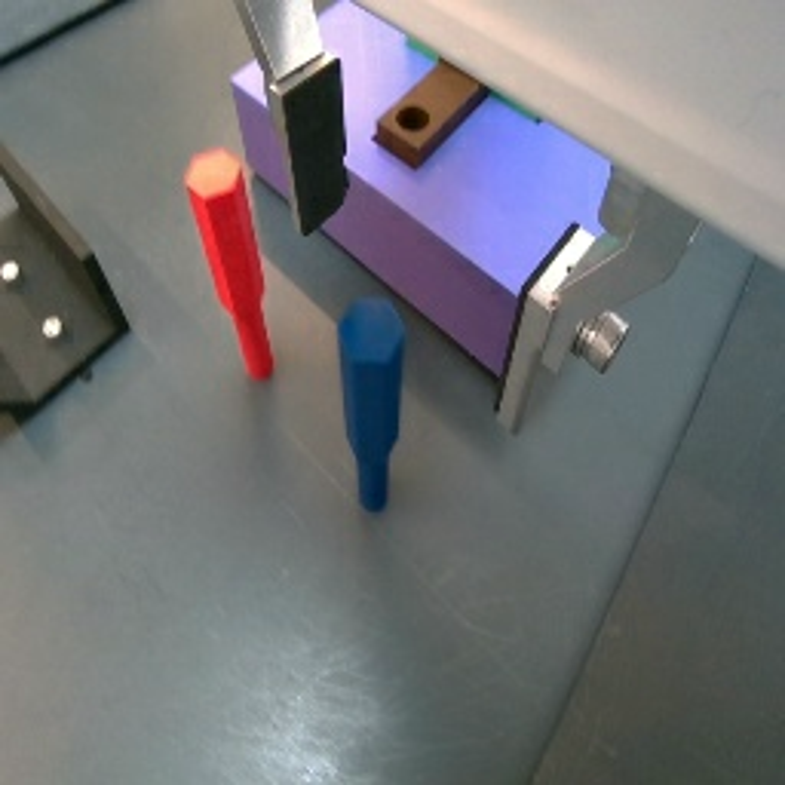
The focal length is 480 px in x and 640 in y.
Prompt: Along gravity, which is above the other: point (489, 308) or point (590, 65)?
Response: point (590, 65)

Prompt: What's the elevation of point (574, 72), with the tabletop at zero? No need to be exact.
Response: roughly 19 cm

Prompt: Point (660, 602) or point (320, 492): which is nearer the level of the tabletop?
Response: point (320, 492)

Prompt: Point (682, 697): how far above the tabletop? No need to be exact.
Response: roughly 4 cm

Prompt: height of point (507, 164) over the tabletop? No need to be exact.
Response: roughly 5 cm

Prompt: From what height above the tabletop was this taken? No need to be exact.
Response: roughly 22 cm

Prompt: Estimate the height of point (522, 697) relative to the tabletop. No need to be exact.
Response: roughly 0 cm

